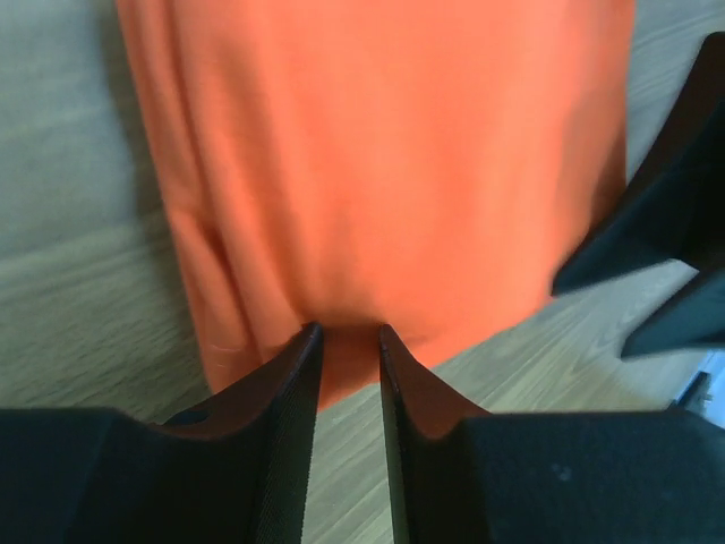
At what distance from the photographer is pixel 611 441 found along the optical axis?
0.032 metres

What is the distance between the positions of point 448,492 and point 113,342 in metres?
0.103

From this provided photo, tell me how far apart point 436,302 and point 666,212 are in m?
0.123

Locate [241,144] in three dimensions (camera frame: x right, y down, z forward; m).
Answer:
(-0.032, -0.034, 0.115)

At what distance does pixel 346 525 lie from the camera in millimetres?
194

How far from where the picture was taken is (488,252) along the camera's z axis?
0.180 m

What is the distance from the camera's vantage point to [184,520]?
49 mm

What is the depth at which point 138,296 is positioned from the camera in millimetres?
118

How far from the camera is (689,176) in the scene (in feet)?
0.639

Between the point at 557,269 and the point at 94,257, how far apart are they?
181mm

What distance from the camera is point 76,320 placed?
0.110 metres

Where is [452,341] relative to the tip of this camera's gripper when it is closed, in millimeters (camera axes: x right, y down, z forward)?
(42, 7, 31)

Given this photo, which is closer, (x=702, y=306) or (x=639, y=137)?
(x=702, y=306)

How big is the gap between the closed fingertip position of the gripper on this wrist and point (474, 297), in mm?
60

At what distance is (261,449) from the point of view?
2.74 inches

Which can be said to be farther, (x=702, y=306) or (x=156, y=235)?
(x=702, y=306)

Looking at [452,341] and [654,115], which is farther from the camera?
[654,115]

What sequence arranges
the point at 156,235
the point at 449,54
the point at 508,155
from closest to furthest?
1. the point at 156,235
2. the point at 449,54
3. the point at 508,155

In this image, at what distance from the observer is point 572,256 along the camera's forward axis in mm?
203

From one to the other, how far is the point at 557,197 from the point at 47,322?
0.191m

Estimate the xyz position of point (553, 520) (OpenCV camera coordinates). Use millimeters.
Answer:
(12, 16, 29)

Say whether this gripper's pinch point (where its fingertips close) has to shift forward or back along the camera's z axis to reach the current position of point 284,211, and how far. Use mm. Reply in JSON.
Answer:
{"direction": "back", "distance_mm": 26}

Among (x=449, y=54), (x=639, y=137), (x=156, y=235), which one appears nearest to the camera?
(x=156, y=235)

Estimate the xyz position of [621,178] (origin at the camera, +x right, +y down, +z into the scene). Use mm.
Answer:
(126, -49, 217)

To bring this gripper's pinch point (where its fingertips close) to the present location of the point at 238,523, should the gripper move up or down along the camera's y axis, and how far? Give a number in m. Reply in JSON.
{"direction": "down", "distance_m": 0.017}

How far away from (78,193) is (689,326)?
0.211 meters

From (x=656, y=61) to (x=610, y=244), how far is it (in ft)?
0.538
